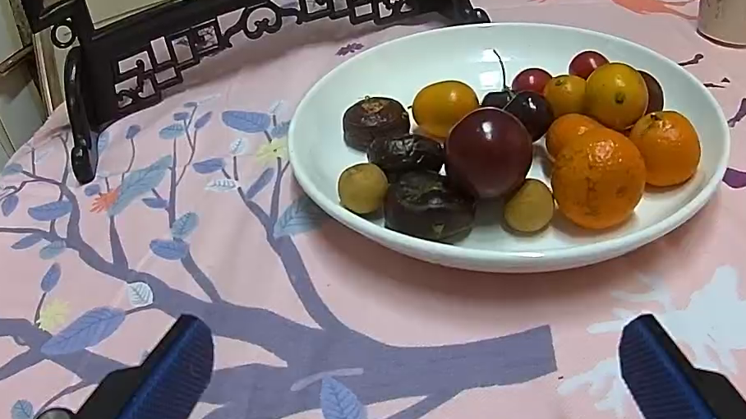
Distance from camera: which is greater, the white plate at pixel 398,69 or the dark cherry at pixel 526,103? The white plate
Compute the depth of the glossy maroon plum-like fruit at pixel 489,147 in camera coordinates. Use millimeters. About 215 mm
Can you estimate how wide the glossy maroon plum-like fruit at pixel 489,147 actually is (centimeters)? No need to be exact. About 4 cm
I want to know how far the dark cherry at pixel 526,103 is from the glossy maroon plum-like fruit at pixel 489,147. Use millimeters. About 67 mm
